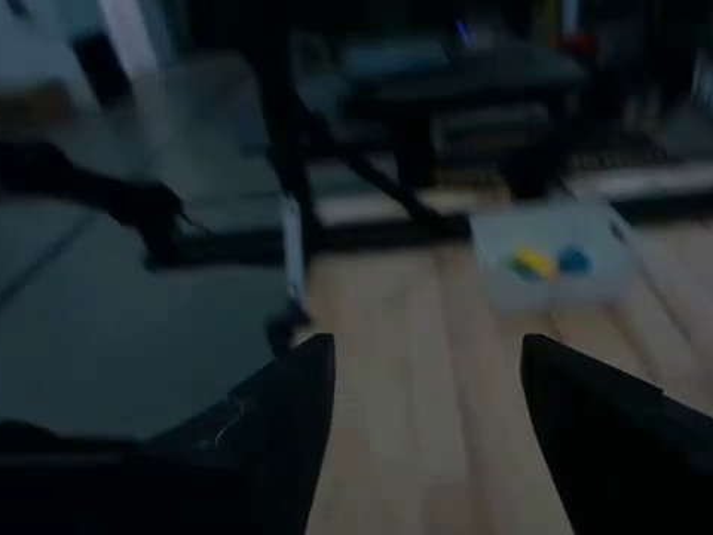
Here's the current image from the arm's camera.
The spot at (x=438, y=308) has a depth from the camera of 25.3 inches.
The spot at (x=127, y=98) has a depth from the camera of 195.9 inches.
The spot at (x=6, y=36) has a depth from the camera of 175.1 inches.
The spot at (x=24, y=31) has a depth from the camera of 176.9 inches.
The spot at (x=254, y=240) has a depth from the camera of 31.8 inches.
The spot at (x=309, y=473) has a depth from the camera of 3.4 inches.
